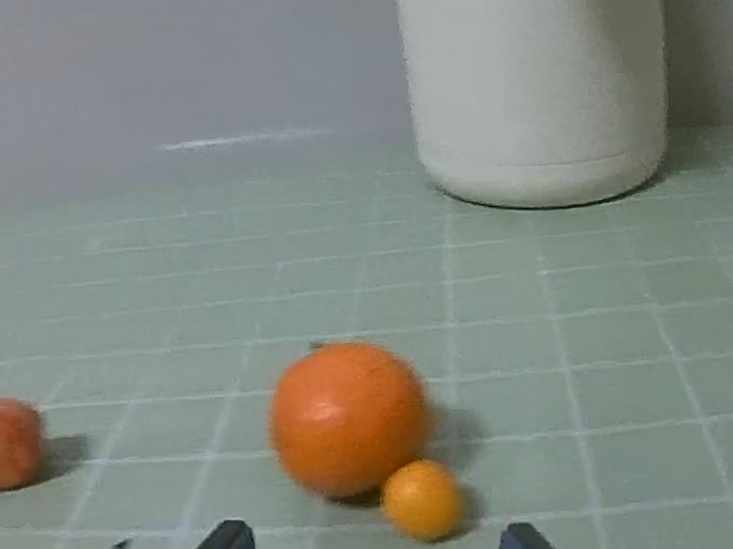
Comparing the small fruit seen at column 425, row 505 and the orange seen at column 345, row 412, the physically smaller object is the small fruit.
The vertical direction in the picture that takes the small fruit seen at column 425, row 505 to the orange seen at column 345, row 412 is up.
